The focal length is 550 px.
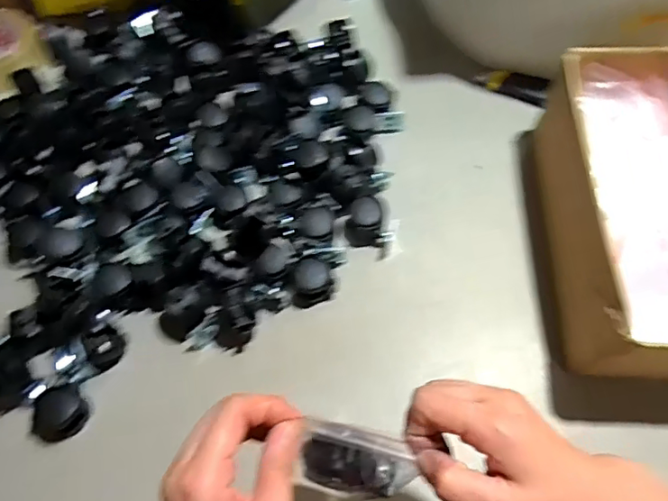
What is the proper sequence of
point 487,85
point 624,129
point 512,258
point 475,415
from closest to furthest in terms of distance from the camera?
point 475,415, point 624,129, point 512,258, point 487,85

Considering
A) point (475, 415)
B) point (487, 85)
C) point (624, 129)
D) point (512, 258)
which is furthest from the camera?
point (487, 85)

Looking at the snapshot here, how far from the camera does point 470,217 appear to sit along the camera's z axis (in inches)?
25.20

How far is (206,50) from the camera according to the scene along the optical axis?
74.4 cm

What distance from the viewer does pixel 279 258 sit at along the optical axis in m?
0.587

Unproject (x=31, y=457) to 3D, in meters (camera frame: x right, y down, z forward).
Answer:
(-0.295, 0.202, 0.533)

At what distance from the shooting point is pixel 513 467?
1.009ft

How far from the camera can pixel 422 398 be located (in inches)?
13.35

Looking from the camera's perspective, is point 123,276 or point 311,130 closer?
point 123,276

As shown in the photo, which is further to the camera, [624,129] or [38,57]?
[38,57]

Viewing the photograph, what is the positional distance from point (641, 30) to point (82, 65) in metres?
0.693

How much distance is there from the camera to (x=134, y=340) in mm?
570

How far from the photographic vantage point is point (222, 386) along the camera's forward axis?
558 mm

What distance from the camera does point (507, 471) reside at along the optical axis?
1.013ft

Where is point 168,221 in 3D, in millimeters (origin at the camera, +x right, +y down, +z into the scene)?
(-179, -32, 590)

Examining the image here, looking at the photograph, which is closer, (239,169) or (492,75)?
(239,169)

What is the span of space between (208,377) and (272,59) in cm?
40.6

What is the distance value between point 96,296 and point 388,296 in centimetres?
30.8

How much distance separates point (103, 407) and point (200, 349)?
10.8cm

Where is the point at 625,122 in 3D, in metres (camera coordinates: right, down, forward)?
(0.297, -0.130, 0.557)

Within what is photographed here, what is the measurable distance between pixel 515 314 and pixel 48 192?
0.541 metres

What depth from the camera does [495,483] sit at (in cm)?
31.0

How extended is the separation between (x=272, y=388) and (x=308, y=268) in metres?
0.131
